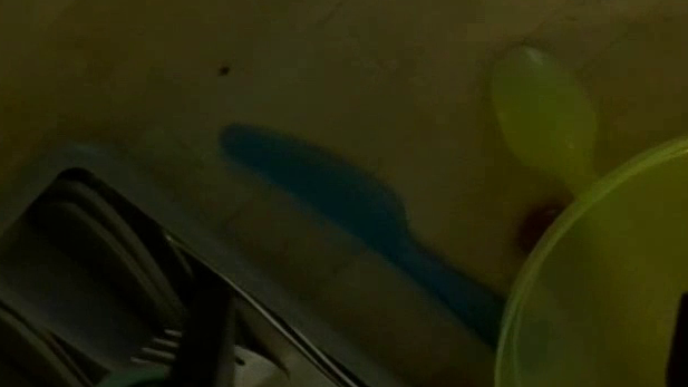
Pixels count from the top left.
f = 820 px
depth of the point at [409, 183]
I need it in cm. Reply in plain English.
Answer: The range from the camera to the point at [409, 183] is 30.9 cm.
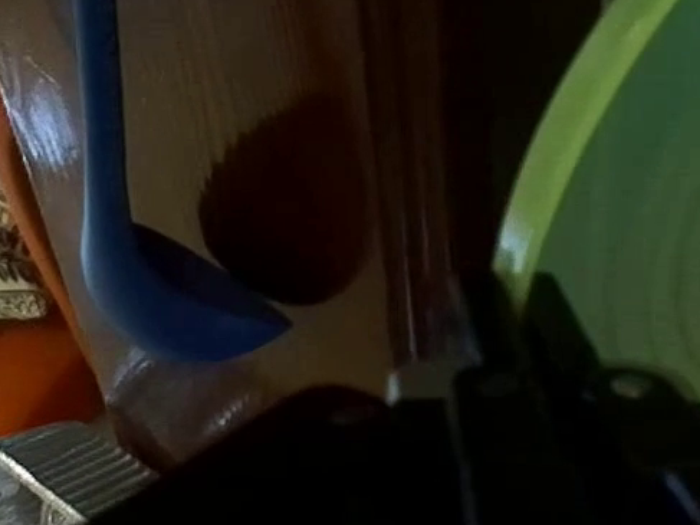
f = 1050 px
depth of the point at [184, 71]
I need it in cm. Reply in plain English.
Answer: The range from the camera to the point at [184, 71] is 36.3 cm.
